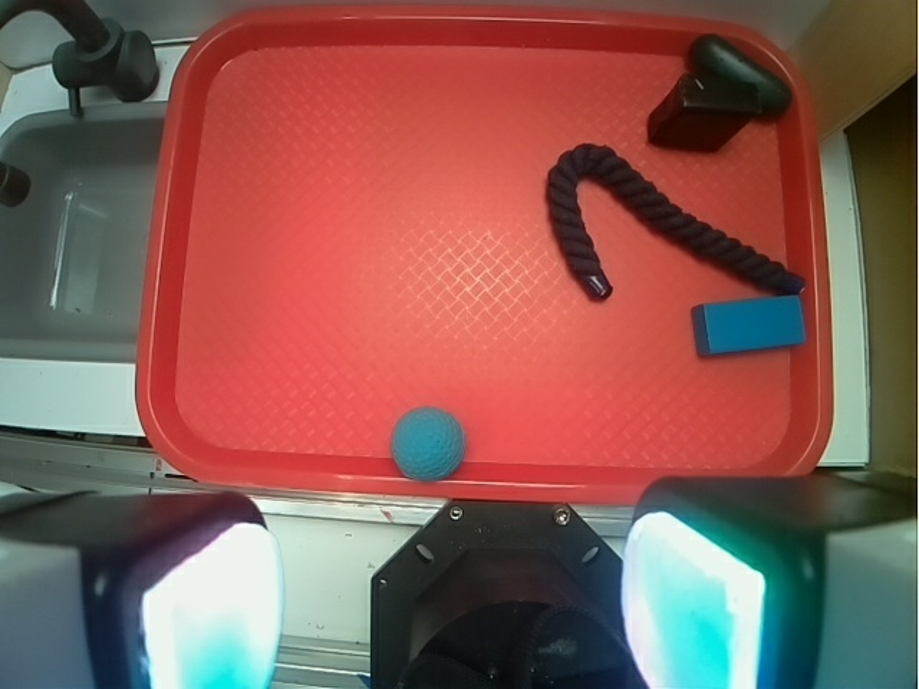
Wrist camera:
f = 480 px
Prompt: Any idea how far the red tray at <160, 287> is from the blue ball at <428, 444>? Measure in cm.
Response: Around 18.3 cm.

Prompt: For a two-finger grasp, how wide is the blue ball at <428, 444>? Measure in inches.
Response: Around 1.6 in.

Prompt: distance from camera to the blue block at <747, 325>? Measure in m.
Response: Around 0.266 m.

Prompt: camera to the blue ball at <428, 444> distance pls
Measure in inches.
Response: Around 9.8 in.

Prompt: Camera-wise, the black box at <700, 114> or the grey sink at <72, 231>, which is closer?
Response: The black box.

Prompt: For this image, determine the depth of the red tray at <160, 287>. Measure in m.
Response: Around 0.273 m.

